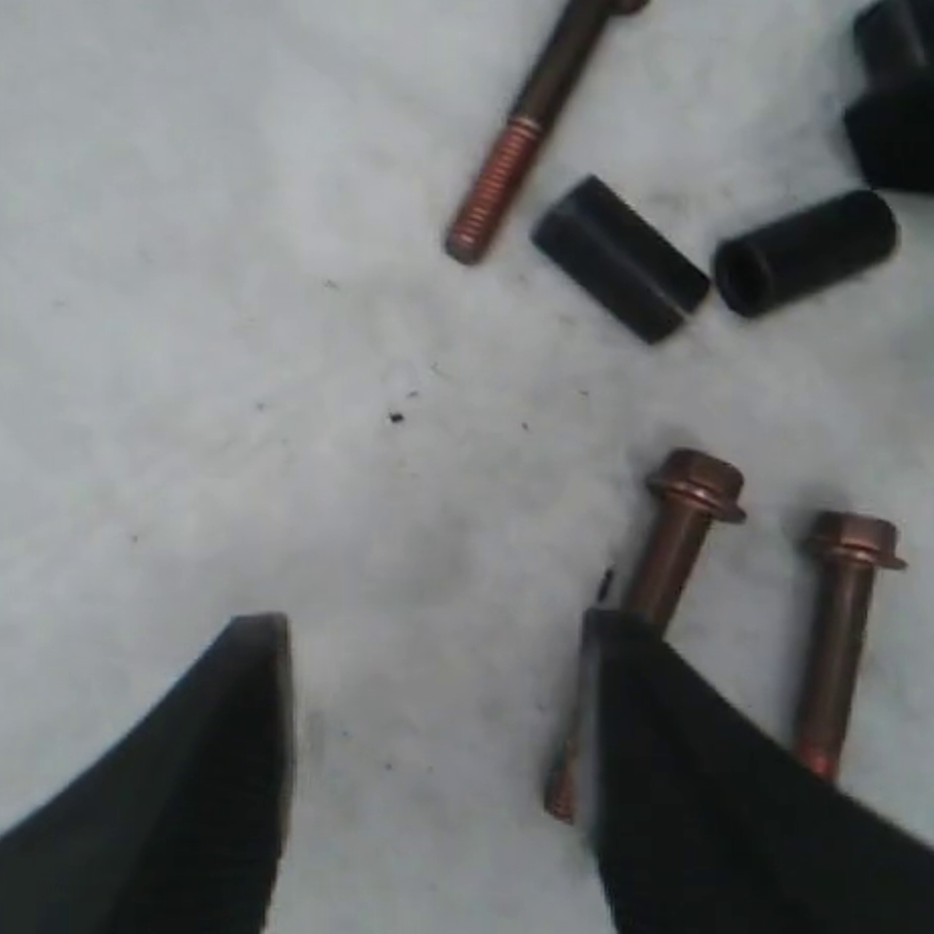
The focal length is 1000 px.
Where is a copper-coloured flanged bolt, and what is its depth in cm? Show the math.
Location: (854, 548)
Opposite edges: (844, 745), (858, 515)
Apparent span = sqrt((858 - 844)^2 + (745 - 515)^2) = 230 px
Real span ≈ 4.7 cm
Distance = focal length * real span / apparent span = 1000 * 4.7 / 230 = 20.4 cm
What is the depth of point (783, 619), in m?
0.214
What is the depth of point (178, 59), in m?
0.198
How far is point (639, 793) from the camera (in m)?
0.093
